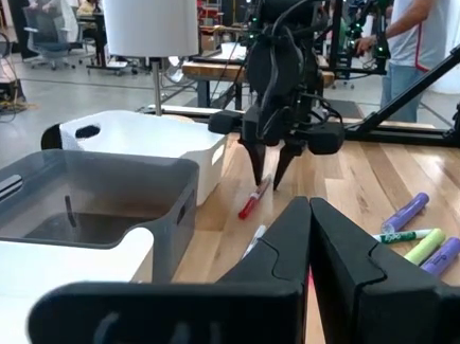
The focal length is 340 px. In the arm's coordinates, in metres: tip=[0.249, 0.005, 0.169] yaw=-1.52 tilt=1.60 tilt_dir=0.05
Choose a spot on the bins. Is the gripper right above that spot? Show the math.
Bins: pixel (78, 192)
Where the gripper would land: below the picture
Offset right in the picture ≈ -0.259 m
Offset up in the picture ≈ 0.293 m
Picture right, in the arm's axes = (cos(yaw), sin(yaw)) = (cos(-1.52), sin(-1.52)) = (0.051, -0.999)
Picture up, in the arm's axes = (-sin(yaw), cos(yaw)) = (0.999, 0.051)
Move = offset right × picture right + offset up × picture up = -0.259 × (0.051, -0.999) + 0.293 × (0.999, 0.051) = (0.279, 0.274) m
Goal = tip + move = (0.249, 0.005) + (0.279, 0.274) = (0.528, 0.279) m
Distance to move = √(0.279² + 0.274²) = 0.391 m
Lined up (within 0.02 m)? 0.391 ≥ 0.02, so no
